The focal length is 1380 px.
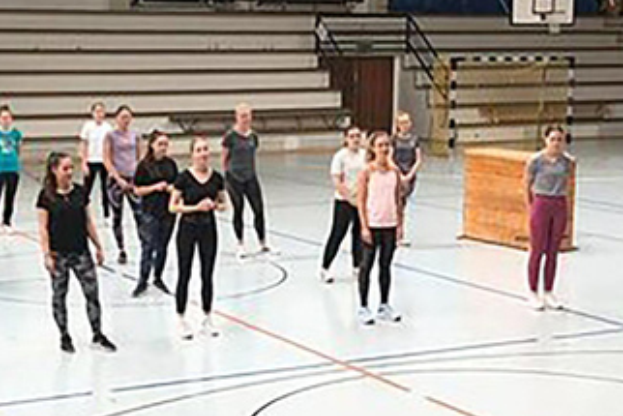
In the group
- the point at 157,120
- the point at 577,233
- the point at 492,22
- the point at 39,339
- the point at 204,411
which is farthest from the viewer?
the point at 492,22

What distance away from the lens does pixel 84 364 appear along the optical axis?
10.0 meters

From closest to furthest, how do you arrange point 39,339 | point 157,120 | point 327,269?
1. point 39,339
2. point 327,269
3. point 157,120

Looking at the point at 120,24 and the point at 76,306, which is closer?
the point at 76,306

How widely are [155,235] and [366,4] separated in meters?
22.2

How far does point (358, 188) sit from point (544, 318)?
77.5 inches

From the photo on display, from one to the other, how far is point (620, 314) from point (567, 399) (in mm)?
3058

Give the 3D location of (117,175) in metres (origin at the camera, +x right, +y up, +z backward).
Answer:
(-2.11, 0.36, -14.97)

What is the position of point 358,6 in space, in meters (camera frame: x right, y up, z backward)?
(1.12, 4.83, -33.94)

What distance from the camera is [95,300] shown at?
10657mm

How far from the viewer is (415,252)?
1553cm

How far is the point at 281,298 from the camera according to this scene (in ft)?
41.8

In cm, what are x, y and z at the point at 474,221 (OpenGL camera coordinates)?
(192, -17, -1652)

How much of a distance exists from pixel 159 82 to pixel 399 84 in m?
6.02

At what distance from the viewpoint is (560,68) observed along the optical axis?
3157 cm

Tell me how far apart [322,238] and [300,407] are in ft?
25.2

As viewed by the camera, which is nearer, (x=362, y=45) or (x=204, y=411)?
(x=204, y=411)

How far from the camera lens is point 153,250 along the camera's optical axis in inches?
501

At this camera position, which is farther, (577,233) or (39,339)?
(577,233)

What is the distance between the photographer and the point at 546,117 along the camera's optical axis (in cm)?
3124

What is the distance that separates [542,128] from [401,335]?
20.3m

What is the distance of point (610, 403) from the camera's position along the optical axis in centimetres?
920

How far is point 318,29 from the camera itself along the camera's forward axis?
31385mm
